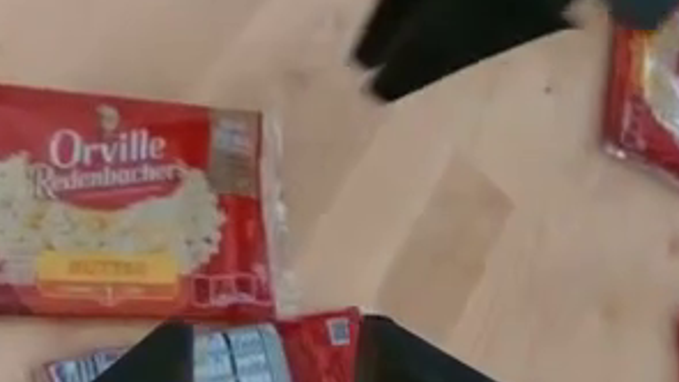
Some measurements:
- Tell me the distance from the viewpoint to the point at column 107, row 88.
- 35.4 cm.
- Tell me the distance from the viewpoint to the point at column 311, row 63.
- 42.2 cm.
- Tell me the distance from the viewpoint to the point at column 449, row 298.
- 41.6 cm.
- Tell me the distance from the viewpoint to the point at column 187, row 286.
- 32.8 cm.
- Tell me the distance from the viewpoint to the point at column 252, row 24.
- 41.1 cm.
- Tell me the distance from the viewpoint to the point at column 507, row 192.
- 46.4 cm.
